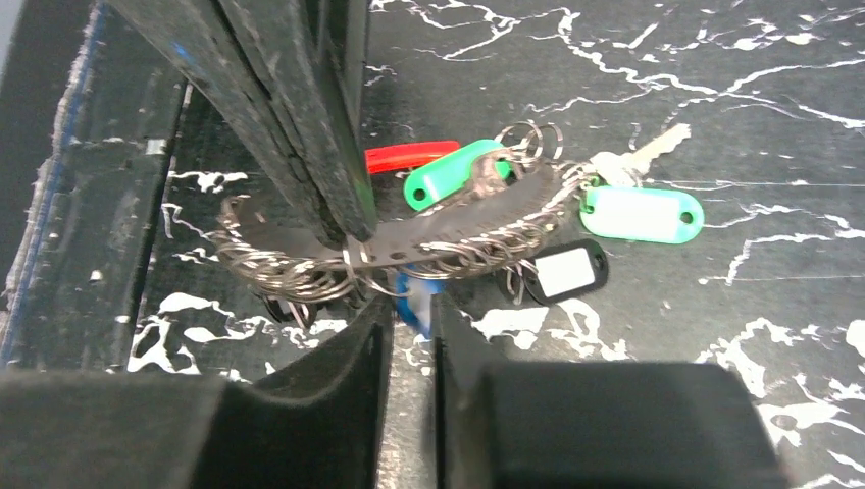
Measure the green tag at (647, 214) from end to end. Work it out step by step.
True size ≈ 4.9 cm
Edge pixels: (582, 208), (702, 220)
Apparent size = sqrt((702 - 582)^2 + (220 - 208)^2) = 121 px
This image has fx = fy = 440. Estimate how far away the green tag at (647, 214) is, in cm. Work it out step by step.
Depth = focal length * true size / apparent size = 440 * 4.9 / 121 = 17.8 cm
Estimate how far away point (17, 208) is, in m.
0.241
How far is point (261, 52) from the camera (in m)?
0.076
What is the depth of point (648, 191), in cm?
18.6
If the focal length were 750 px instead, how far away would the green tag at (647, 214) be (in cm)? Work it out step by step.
Depth = focal length * true size / apparent size = 750 * 4.9 / 121 = 30.4 cm
